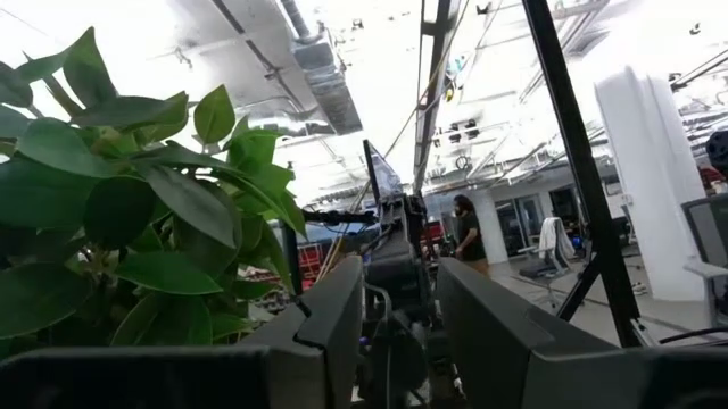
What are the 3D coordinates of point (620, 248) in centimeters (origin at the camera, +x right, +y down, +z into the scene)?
(45.3, 7.2, 65.3)

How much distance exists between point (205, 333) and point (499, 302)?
0.10 metres

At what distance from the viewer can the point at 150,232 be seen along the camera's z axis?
129 millimetres

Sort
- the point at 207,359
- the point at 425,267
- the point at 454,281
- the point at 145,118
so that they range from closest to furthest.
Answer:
the point at 207,359, the point at 454,281, the point at 145,118, the point at 425,267

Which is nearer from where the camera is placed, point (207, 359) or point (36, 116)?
point (207, 359)

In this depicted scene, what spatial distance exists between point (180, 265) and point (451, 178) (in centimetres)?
444.3

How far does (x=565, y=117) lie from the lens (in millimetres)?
671

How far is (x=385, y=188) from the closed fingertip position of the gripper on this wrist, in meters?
1.02

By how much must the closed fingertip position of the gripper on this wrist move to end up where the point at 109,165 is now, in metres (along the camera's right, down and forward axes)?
(-0.089, -0.032, 0.002)

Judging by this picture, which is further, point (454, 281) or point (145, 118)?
point (145, 118)

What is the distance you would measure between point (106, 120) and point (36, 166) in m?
0.03

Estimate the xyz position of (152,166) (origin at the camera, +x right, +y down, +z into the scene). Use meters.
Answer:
(-0.071, -0.014, 0.121)

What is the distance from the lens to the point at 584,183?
664mm

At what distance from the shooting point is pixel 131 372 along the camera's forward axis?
0.116ft

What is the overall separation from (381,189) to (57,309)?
1.00m

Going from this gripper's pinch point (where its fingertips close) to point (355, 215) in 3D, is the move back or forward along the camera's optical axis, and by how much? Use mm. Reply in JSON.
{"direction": "forward", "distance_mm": 1203}

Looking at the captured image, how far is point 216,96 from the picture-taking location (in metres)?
0.16

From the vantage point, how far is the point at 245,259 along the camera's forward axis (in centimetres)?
16.8

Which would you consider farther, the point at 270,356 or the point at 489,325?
the point at 489,325

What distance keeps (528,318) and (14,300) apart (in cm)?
11.7

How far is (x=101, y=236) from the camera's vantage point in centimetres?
11.3

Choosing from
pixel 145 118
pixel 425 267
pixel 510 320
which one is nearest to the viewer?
pixel 510 320

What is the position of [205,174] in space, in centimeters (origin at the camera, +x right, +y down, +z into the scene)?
(-6.5, -1.3, 14.6)

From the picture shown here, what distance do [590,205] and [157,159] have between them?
716 millimetres

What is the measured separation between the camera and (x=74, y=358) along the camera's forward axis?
0.04m

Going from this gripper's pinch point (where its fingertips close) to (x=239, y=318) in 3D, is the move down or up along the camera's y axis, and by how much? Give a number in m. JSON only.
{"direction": "down", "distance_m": 0.025}

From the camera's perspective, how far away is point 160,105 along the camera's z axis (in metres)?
0.12
